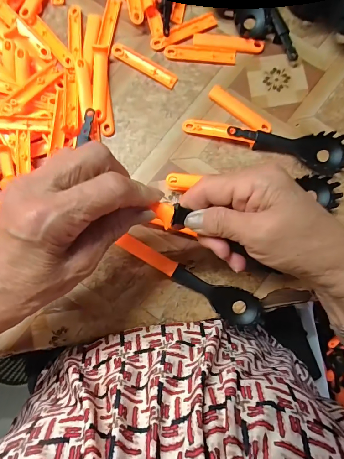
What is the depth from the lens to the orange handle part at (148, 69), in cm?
32.7
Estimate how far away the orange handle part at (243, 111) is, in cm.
32.4
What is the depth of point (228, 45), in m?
0.325
